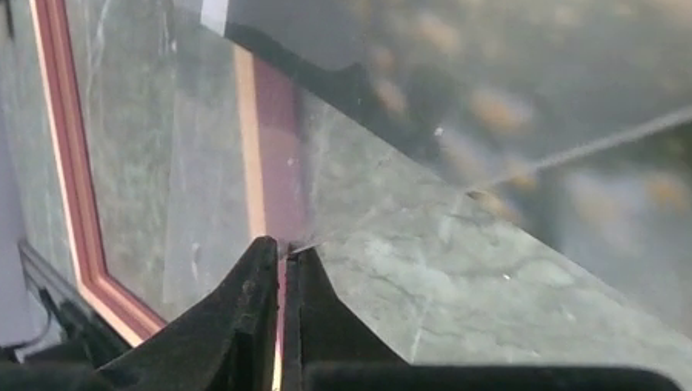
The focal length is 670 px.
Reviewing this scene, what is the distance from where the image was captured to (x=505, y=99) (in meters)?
0.184

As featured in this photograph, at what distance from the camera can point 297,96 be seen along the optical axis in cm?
29.1

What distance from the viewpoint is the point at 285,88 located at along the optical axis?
0.942 ft

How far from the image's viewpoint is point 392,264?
26.6 cm

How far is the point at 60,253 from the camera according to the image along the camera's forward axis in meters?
0.705

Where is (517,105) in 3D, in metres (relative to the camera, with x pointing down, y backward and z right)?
(-0.024, -0.182, 0.046)

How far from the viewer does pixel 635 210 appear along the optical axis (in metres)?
0.164

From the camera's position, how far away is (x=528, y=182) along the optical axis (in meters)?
0.185

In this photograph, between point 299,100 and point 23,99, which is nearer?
point 299,100

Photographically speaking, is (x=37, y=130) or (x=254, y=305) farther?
(x=37, y=130)

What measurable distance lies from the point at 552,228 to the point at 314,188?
134 mm

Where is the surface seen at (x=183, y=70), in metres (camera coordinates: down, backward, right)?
(-0.071, -0.373, -0.093)

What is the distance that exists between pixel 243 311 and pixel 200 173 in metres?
0.298

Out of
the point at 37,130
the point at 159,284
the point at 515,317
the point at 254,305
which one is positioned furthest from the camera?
the point at 37,130

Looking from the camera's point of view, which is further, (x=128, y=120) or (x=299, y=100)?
(x=128, y=120)

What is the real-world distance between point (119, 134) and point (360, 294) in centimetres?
27.3

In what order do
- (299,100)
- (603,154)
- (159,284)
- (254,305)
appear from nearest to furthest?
(254,305), (603,154), (299,100), (159,284)

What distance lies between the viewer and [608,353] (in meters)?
0.199

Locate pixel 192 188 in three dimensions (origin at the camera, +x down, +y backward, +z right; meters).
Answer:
(-0.004, -0.399, -0.093)

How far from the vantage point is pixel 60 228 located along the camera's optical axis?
68.0 centimetres

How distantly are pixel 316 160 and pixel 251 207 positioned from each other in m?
0.037

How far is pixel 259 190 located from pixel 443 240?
9.2cm

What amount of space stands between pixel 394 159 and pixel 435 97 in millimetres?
53
